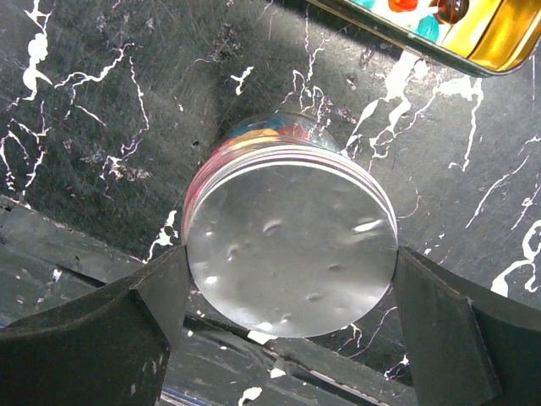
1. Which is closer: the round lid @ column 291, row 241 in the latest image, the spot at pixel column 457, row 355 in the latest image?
the spot at pixel column 457, row 355 in the latest image
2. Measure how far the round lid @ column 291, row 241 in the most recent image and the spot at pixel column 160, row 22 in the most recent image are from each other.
5.0 in
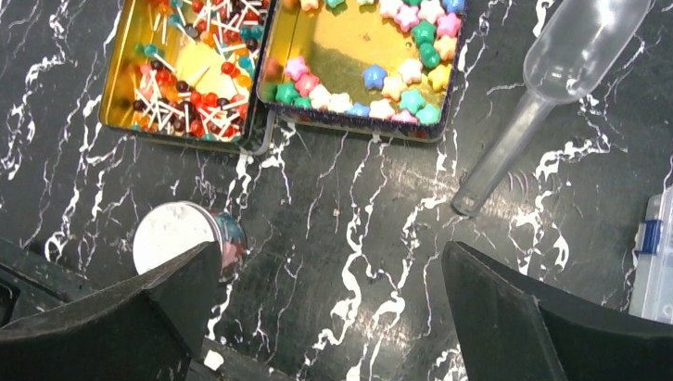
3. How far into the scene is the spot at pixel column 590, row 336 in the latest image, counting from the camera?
2.5 in
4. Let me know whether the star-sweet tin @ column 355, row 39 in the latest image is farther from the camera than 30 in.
no
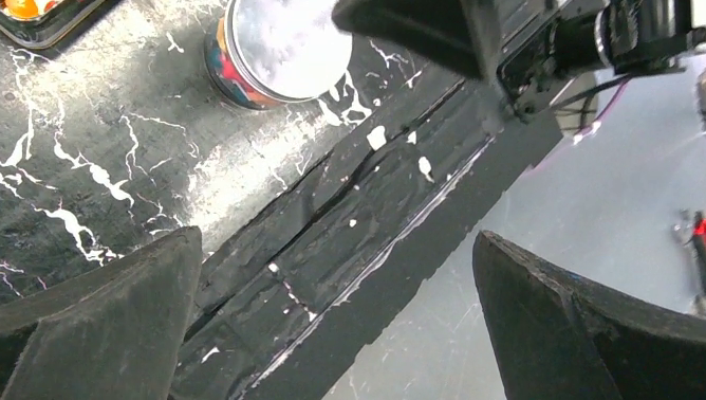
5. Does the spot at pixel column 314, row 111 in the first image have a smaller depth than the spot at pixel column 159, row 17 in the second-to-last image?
yes
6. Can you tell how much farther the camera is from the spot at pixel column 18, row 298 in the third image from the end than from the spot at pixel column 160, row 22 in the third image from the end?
3.1 in
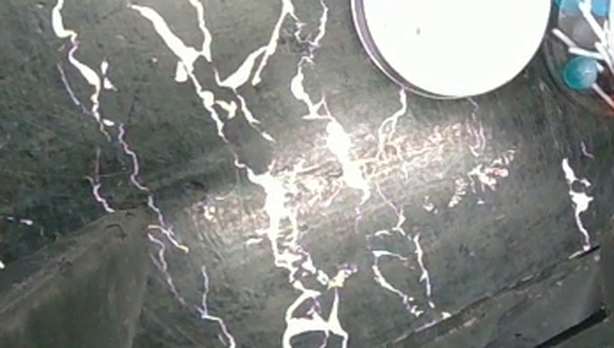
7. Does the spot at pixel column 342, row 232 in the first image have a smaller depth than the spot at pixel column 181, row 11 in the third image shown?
yes
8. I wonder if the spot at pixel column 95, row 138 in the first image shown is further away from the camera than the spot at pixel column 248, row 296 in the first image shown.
yes
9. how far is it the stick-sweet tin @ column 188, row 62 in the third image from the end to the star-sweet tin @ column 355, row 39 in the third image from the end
7.5 in
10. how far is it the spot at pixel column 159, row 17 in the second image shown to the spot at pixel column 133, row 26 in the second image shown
1.4 in
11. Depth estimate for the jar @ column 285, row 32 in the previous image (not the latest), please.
11.0 in
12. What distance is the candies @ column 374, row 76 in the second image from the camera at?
15.0 in
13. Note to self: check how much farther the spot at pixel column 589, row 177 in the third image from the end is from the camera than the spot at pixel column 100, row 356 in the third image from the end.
10.5 in
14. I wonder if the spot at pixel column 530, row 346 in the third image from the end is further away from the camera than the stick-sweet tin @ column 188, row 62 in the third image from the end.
no
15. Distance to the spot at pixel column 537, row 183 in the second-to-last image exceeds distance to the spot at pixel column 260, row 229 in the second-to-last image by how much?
6.0 in
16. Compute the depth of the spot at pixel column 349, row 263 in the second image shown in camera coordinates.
15.0 in
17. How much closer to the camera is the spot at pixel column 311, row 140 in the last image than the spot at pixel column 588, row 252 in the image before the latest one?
10.1 in
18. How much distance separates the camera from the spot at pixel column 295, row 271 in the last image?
12.3 in
